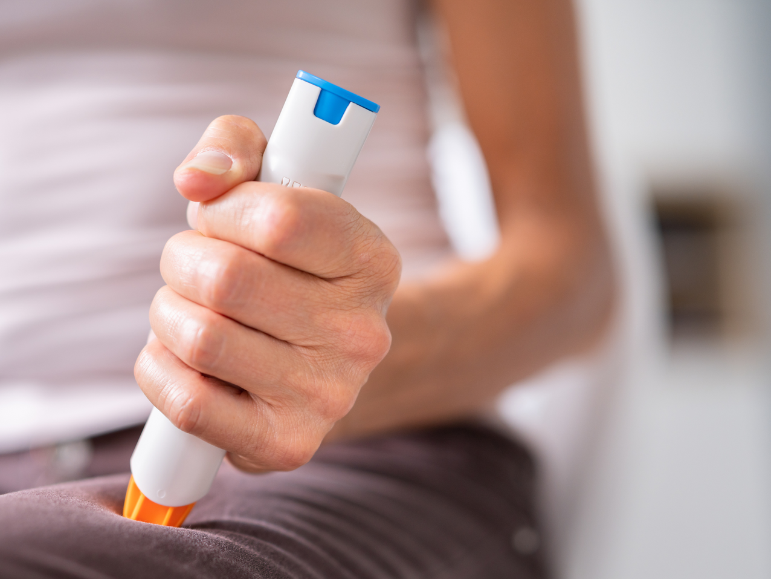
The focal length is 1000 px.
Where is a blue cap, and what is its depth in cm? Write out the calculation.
Location: (335, 99)
Opposite edges: (297, 76), (376, 112)
Apparent size = sqrt((376 - 297)**2 + (112 - 76)**2) = 87 px
Actual size ~ 2.5 cm
Depth = focal length * actual size / apparent size = 1000 * 2.5 / 87 = 28.7 cm
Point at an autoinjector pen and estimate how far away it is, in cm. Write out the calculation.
Location: (284, 161)
Opposite edges: (145, 520), (340, 88)
Apparent size = sqrt((340 - 145)**2 + (520 - 88)**2) = 474 px
Actual size ~ 14.2 cm
Depth = focal length * actual size / apparent size = 1000 * 14.2 / 474 = 30.0 cm
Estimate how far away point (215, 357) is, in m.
0.285
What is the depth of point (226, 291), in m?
0.283
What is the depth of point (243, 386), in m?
0.296
